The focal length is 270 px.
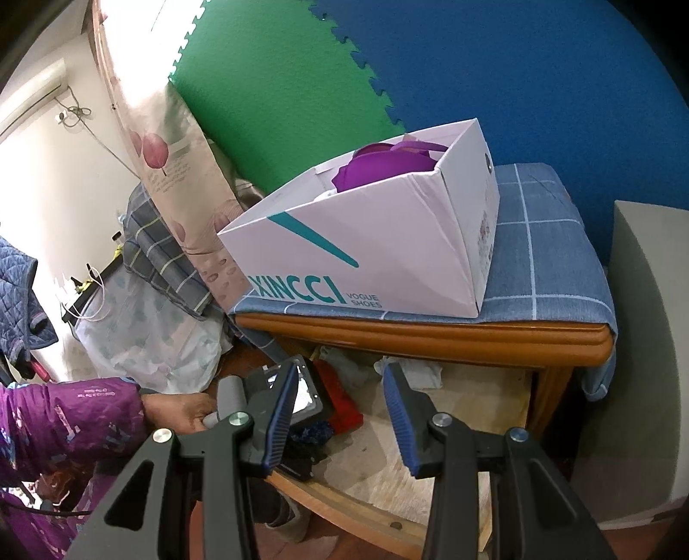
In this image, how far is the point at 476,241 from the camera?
173mm

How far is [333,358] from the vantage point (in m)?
0.449

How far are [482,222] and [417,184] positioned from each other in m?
0.095

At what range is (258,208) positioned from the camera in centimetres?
36.3

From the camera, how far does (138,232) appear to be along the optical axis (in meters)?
0.875

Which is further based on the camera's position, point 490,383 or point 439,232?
point 490,383

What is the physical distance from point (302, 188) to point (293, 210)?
0.252 meters

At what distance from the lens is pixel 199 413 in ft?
0.922

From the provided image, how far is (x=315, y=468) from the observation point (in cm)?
36.7

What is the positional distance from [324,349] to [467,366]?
24.8cm

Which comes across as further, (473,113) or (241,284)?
(241,284)

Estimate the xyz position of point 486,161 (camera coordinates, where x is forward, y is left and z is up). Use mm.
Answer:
(240, -168, 156)

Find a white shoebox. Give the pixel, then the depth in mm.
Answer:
[366,259], 197 mm

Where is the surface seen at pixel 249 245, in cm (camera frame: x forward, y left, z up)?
(28.3, 10.2, 5.8)

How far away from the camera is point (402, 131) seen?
0.486m

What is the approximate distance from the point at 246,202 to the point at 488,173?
0.830m

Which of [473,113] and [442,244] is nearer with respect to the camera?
[442,244]

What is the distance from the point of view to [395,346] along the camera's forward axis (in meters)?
0.228
